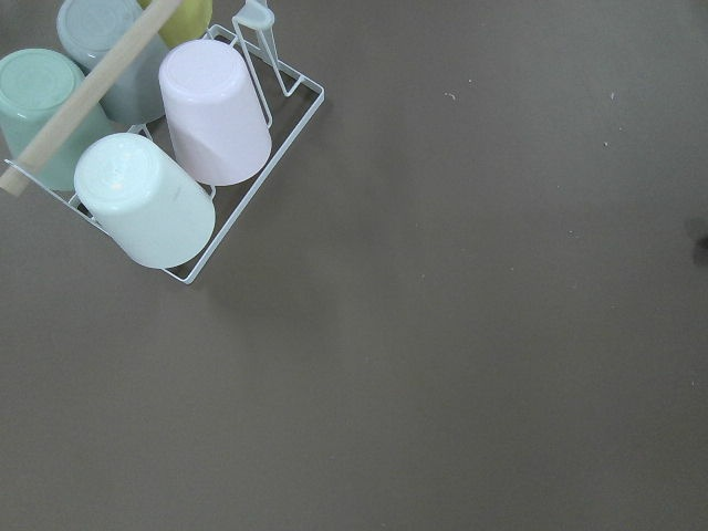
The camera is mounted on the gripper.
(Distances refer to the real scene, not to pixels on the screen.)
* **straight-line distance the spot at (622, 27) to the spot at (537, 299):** 12.4 inches
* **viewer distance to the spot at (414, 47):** 20.9 inches
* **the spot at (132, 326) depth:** 18.1 inches
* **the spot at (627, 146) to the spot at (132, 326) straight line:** 19.9 inches
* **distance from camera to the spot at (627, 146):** 20.3 inches
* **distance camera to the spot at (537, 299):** 18.8 inches
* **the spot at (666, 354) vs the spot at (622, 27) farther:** the spot at (622, 27)
